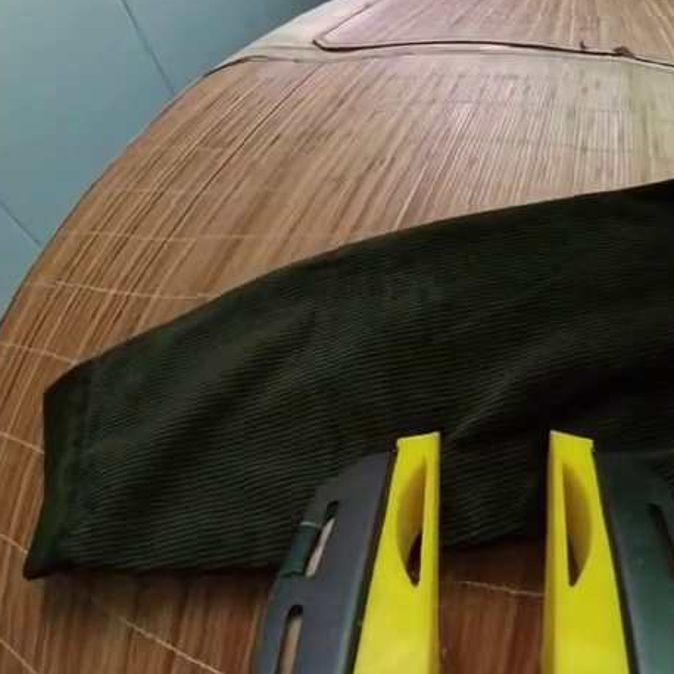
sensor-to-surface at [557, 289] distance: 7 inches.
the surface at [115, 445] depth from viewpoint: 8 inches.
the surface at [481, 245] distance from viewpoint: 8 inches.
